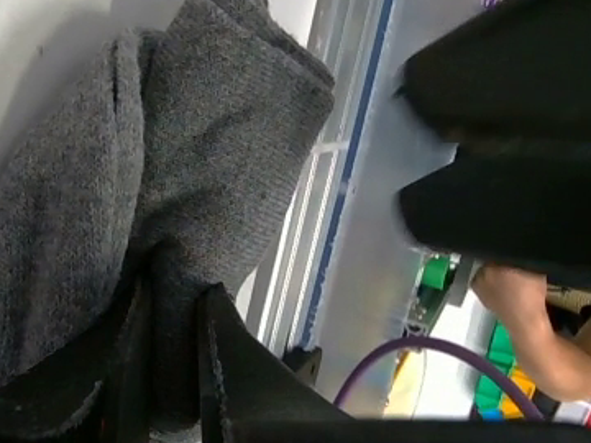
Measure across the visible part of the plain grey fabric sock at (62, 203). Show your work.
True span ≈ 2.5 cm
Edges: (2, 178), (130, 231)
Span in pixels = sqrt((130 - 2)^2 + (231 - 178)^2) = 139 px
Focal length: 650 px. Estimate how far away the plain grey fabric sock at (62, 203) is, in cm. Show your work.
Depth = focal length * true span / span in pixels = 650 * 2.5 / 139 = 11.7 cm
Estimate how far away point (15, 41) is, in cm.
11.0
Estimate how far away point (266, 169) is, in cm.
13.6
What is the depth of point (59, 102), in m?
0.119
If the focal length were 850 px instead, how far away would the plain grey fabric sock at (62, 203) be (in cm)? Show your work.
Depth = focal length * true span / span in pixels = 850 * 2.5 / 139 = 15.3 cm
